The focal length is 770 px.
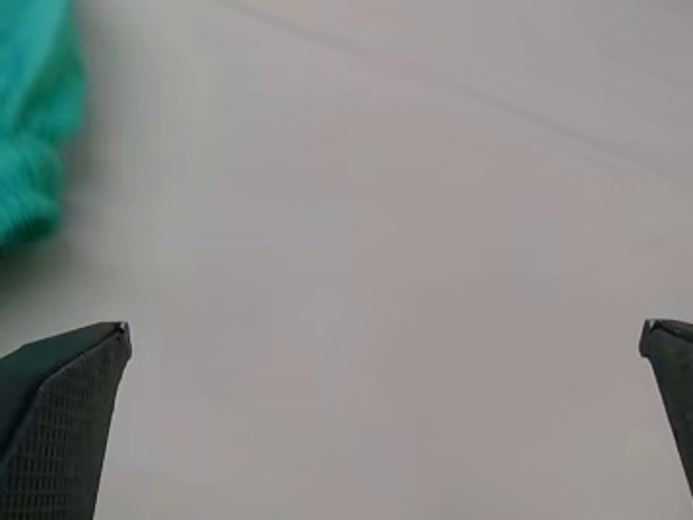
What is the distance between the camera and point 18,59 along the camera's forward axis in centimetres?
21.7

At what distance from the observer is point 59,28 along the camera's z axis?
22.7cm

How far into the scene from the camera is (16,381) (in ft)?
0.243

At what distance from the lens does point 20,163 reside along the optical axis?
0.630ft
